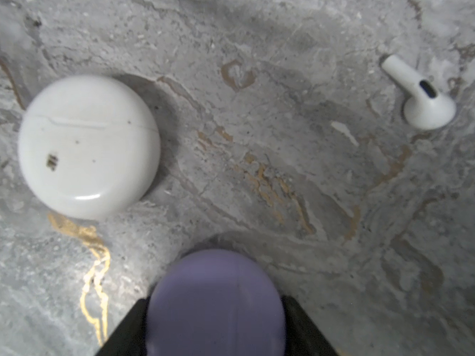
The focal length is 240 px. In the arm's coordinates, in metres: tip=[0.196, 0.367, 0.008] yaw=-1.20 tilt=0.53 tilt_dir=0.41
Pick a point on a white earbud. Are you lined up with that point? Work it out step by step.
White earbud: pixel (431, 107)
Spot straight below the gripper: (212, 311)
Error right in the picture ≈ 0.082 m
Error up in the picture ≈ 0.073 m
Picture right, in the arm's axes = (cos(yaw), sin(yaw)) = (cos(-1.20), sin(-1.20)) = (0.362, -0.932)
Picture up, in the arm's axes = (-sin(yaw), cos(yaw)) = (0.932, 0.362)
Move = error right × picture right + error up × picture up = 0.082 × (0.362, -0.932) + 0.073 × (0.932, 0.362) = (0.098, -0.050) m
Goal = tip + move = (0.196, 0.367) + (0.098, -0.050) = (0.294, 0.317) m
Length of the move = √(0.098² + (-0.050)²) = 0.110 m
Lined up (within 0.02 m)? 0.110 ≥ 0.02, so no
